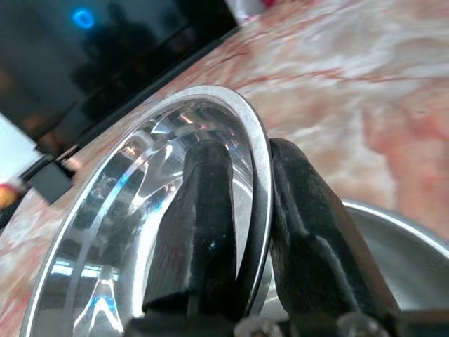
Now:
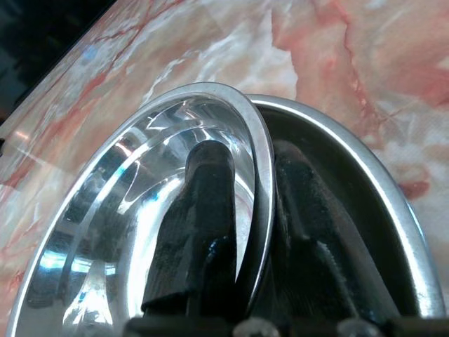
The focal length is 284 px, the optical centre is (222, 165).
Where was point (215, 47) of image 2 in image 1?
[302, 133]
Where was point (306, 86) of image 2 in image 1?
[405, 195]
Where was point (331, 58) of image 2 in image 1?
[431, 172]
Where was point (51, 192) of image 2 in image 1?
hidden
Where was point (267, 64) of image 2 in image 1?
[360, 164]
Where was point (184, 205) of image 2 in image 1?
on the gripper
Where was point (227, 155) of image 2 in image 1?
on the gripper
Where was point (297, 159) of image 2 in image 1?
on the gripper
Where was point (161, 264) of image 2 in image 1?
on the gripper
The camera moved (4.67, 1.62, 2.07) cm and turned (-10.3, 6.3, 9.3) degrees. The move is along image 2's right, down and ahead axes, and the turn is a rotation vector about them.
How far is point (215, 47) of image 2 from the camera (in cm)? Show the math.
Match in image 1: (302, 133)
Lens distortion: small
Corrected for the turn = (302, 133) rotated by (10.3, -6.3, -9.3) degrees = (261, 71)
Parallax in x = 261 − 215 = 46 px
Pixels from centre = 261 − 222 = 39 px
Depth = (focal length × move right − pixels from centre × move ahead) ÷ parallax = (284 × 4.67 − 39 × 2.07) ÷ 46 = (1326.28 − 80.73) ÷ 46 = 1245.55 ÷ 46 = 27.1 cm
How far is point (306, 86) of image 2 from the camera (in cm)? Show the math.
Match in image 1: (405, 195)
Lens distortion: small
Corrected for the turn = (405, 195) rotated by (10.3, -6.3, -9.3) degrees = (363, 118)
Parallax in x = 363 − 306 = 57 px
Pixels from centre = 363 − 222 = 141 px
Depth = (focal length × move right − pixels from centre × move ahead) ÷ parallax = (284 × 4.67 − 141 × 2.07) ÷ 57 = (1326.28 − 291.87) ÷ 57 = 1034.41 ÷ 57 = 18.1 cm
